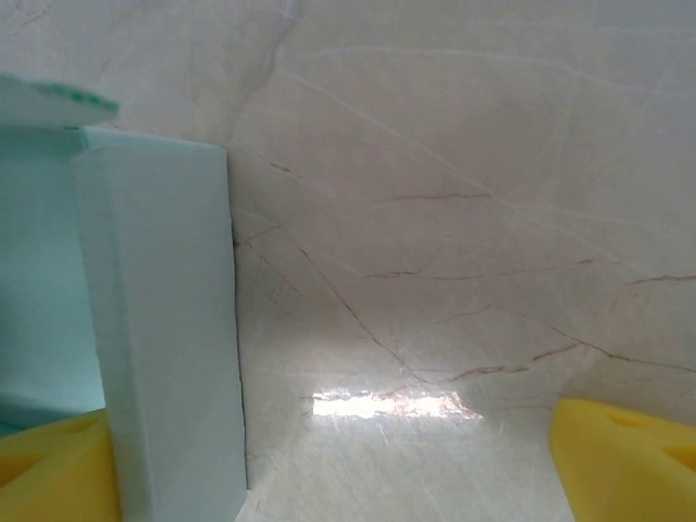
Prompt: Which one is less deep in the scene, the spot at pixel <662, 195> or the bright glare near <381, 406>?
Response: The spot at pixel <662, 195>.

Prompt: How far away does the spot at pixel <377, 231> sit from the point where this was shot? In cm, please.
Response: About 9.7cm.

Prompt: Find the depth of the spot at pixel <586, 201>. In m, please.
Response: About 0.082m.

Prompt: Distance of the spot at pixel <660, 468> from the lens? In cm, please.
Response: About 6.3cm.

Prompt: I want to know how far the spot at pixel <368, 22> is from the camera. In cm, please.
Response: About 8.8cm.

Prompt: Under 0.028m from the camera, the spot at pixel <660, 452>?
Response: No.

